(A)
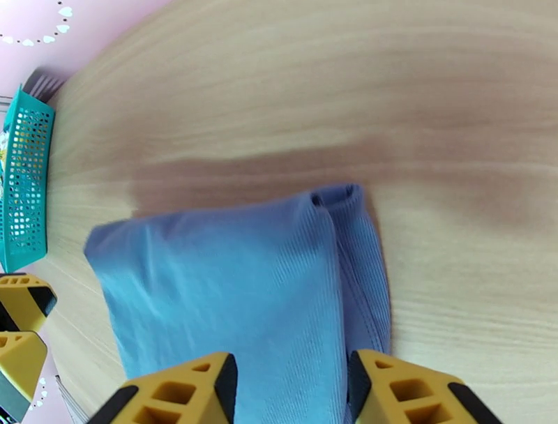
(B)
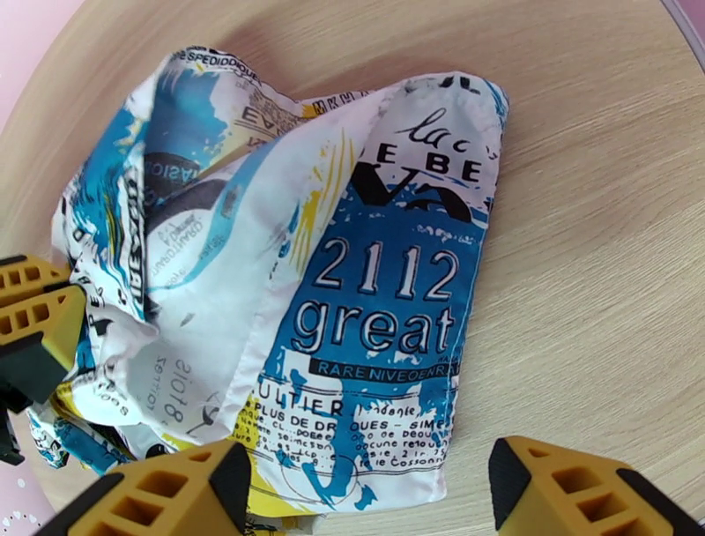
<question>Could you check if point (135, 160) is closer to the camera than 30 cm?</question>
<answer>Yes</answer>
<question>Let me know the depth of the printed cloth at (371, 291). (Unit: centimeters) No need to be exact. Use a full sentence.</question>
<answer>Measured from the camera, the printed cloth at (371, 291) is 13 cm away.</answer>
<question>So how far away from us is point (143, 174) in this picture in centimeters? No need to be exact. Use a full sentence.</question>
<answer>The picture puts point (143, 174) at a depth of 12 cm.</answer>
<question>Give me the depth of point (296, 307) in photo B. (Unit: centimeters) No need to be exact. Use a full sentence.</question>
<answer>The z-distance from the camera to point (296, 307) in photo B is 14 cm.</answer>
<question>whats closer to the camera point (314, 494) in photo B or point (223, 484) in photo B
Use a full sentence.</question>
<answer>Between point (314, 494) in photo B and point (223, 484) in photo B, the one that comes first in depth is point (223, 484) in photo B.</answer>
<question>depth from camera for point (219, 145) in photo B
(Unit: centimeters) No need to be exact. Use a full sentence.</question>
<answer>The camera sees point (219, 145) in photo B at a depth of 13 cm.</answer>
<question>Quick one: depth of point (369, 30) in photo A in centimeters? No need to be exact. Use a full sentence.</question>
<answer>Point (369, 30) in photo A has a depth from the camera of 15 cm.</answer>
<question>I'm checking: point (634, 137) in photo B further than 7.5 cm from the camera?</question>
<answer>Yes</answer>
